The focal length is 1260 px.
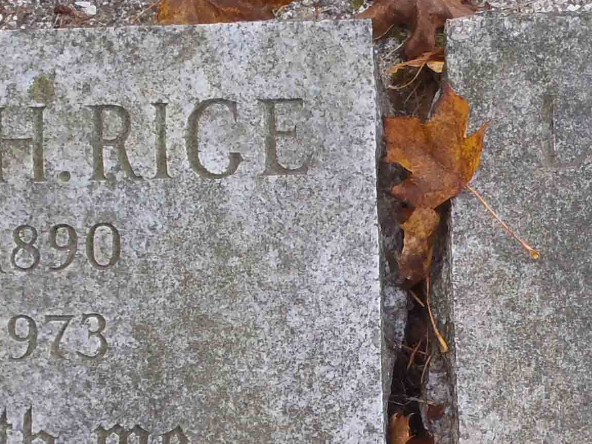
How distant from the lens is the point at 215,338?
6.67 ft

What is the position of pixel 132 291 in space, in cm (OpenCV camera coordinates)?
(-26, 11, 205)

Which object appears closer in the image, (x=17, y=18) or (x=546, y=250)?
(x=546, y=250)

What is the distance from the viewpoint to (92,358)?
2.05 metres

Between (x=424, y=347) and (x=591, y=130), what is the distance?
0.47 meters

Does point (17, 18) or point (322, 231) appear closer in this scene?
point (322, 231)

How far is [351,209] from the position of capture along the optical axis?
6.63 ft

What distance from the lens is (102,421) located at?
6.72 ft

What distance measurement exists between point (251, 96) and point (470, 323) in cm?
51

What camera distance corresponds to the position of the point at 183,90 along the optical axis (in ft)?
6.79

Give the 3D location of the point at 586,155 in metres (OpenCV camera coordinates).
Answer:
(0.47, -0.11, 2.01)

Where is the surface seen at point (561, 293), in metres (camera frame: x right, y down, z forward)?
(0.43, 0.12, 2.00)

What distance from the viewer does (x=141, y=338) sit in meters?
2.04

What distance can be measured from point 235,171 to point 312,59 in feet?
0.72

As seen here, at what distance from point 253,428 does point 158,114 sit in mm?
530

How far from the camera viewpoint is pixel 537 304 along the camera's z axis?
79.1 inches

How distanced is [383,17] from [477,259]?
51cm

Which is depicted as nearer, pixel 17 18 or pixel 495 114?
pixel 495 114

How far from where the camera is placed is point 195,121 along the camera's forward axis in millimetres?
2064

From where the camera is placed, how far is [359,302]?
2019 mm

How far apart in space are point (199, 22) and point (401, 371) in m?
0.72
